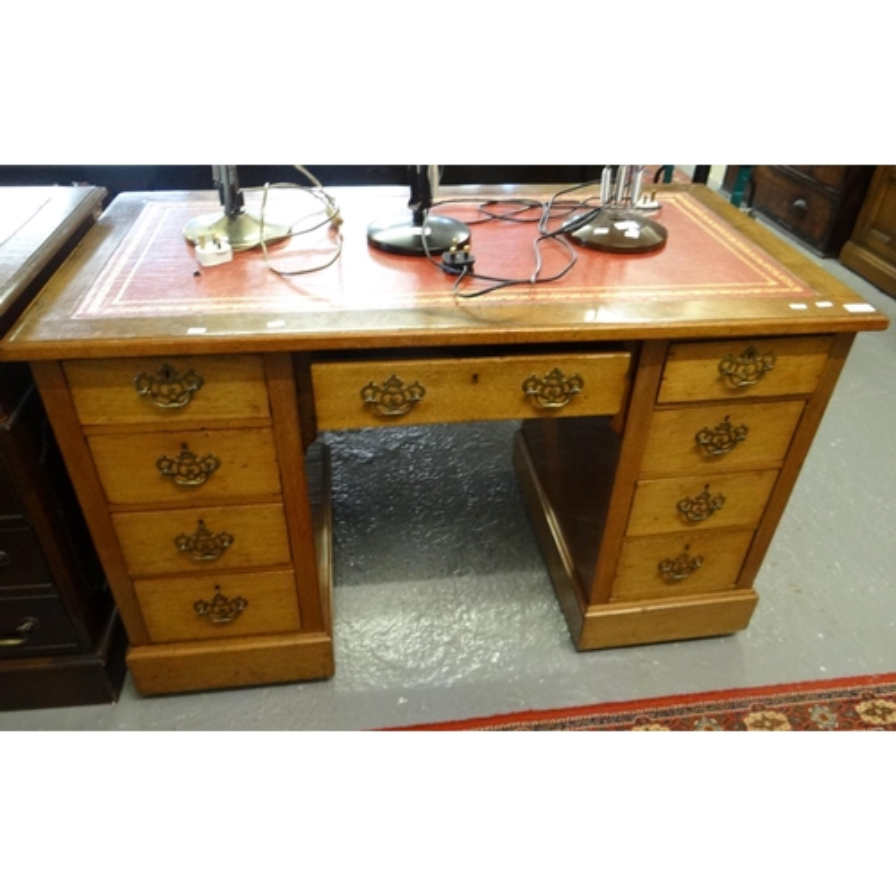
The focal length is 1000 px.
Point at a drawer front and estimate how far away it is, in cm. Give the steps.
Pixel: (466, 387)
Opposite edges: (316, 398), (628, 377)
Apparent size = √((628 - 316)² + (398 - 377)²) = 313 px
Physical size ≈ 52.0 cm
Depth = focal length × physical size / apparent size = 1000 × 52.0 / 313 = 166.1 cm
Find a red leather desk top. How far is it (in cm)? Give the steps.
Pixel: (418, 284)
Opposite edges: (101, 273), (810, 289)
Apparent size = √((810 - 101)² + (289 - 273)²) = 709 px
Physical size ≈ 124.0 cm
Depth = focal length × physical size / apparent size = 1000 × 124.0 / 709 = 174.9 cm
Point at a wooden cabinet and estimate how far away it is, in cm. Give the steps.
Pixel: (203, 515)
Opposite edges: (146, 361), (260, 683)
Apparent size = √((260 - 146)² + (683 - 361)²) = 342 px
Physical size ≈ 59.7 cm
Depth = focal length × physical size / apparent size = 1000 × 59.7 / 342 = 174.6 cm
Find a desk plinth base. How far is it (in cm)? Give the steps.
Pixel: (620, 613)
Opposite edges: (516, 473), (732, 633)
Apparent size = √((732 - 516)² + (633 - 473)²) = 269 px
Physical size ≈ 55.3 cm
Depth = focal length × physical size / apparent size = 1000 × 55.3 / 269 = 205.6 cm
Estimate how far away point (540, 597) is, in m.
2.219
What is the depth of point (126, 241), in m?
1.832
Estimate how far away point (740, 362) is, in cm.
171.1
